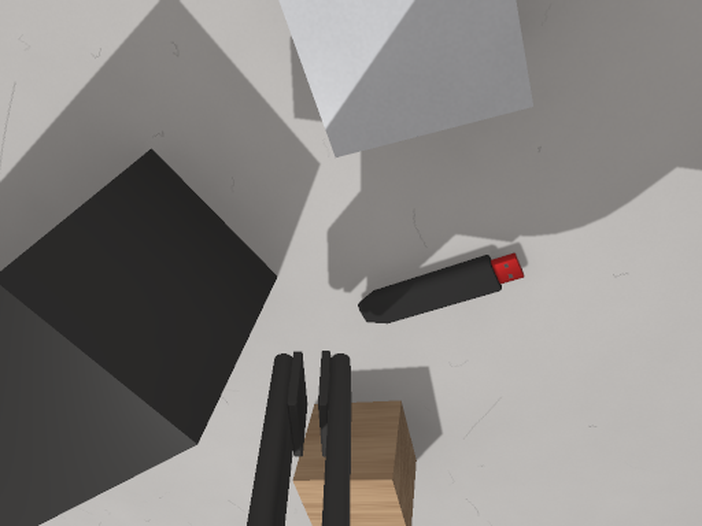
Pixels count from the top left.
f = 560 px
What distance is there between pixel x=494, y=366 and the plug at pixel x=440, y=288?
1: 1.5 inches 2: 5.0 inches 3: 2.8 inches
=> 1
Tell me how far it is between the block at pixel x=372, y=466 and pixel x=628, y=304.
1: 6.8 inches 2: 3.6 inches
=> 2
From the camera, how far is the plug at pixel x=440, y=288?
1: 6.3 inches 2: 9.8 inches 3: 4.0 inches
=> 1
